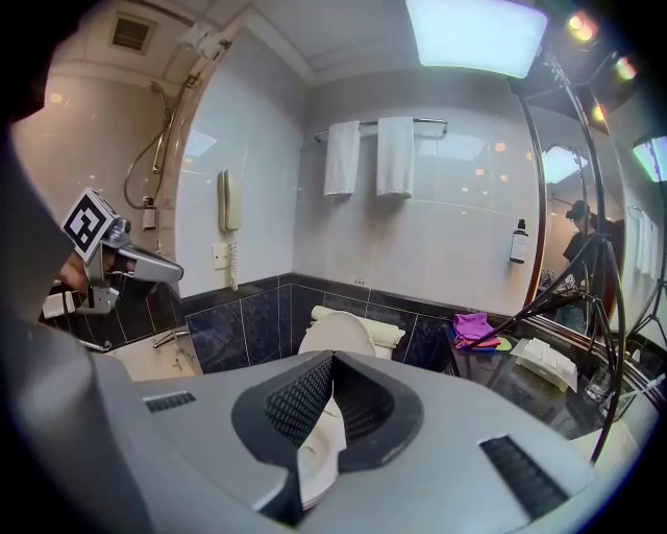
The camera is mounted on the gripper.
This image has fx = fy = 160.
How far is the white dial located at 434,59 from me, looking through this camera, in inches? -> not found
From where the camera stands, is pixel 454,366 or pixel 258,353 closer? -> pixel 454,366
